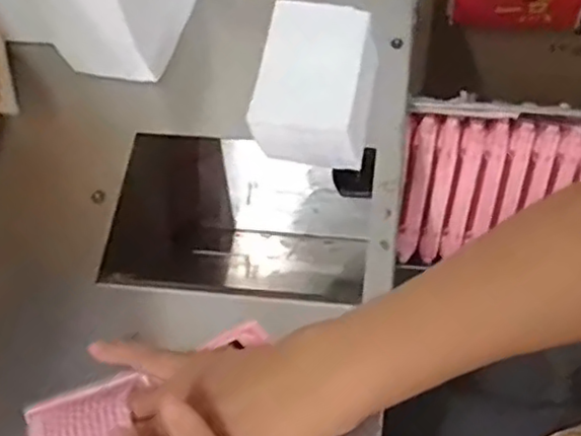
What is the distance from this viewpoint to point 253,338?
15.24 inches

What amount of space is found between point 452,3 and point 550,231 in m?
0.399

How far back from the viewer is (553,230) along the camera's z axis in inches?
12.36

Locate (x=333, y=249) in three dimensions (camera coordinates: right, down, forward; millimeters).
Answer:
(40, 29, 603)

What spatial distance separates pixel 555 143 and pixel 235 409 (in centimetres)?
32.2

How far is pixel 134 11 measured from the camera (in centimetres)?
47.9

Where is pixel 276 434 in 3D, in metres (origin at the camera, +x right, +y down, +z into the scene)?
(-0.006, 0.108, 0.334)

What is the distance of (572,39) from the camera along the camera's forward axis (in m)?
0.721

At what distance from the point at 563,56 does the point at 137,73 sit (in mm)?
474

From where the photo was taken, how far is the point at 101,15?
469 mm

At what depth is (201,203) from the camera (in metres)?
0.636

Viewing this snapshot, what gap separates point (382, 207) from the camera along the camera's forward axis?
46.4cm

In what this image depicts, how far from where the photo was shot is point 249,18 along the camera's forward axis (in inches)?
23.34

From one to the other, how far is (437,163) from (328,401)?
0.855 feet

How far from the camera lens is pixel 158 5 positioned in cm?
50.8

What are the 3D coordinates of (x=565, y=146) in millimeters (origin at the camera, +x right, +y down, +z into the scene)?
(212, -54, 511)
